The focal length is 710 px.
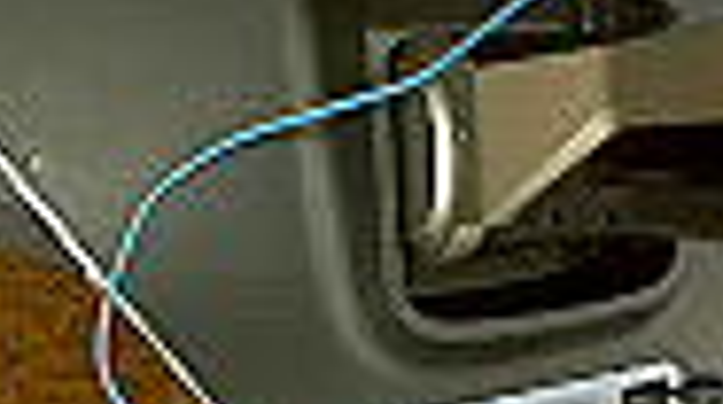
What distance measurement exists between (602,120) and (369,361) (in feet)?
0.664

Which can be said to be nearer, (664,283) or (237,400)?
(237,400)

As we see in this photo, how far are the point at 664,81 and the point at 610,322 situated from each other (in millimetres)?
261

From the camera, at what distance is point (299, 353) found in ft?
1.281

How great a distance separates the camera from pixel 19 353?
2.146 ft

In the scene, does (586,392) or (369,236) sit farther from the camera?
(586,392)

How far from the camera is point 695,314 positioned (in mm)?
483

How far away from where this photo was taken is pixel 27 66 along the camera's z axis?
0.367m

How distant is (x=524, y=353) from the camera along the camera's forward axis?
43.3 cm

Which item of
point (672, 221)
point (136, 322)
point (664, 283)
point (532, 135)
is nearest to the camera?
point (672, 221)

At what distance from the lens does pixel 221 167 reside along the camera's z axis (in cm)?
38.2

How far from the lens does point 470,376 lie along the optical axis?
1.381ft

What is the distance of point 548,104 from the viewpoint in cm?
28.3

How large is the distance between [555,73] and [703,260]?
285 millimetres

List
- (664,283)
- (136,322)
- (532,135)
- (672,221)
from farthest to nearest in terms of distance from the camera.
(664,283) → (136,322) → (532,135) → (672,221)

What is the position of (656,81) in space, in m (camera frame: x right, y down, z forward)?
(0.101, -0.041, 0.237)

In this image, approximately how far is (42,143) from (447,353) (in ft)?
0.817

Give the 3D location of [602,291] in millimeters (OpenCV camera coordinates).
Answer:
(153, 57, 443)

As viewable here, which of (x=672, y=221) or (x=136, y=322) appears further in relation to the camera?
(x=136, y=322)

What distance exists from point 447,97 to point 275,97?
10.3 cm

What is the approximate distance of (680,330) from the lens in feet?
1.566

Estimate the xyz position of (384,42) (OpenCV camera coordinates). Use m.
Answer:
(0.013, -0.086, 0.380)

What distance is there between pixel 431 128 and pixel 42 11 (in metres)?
0.210
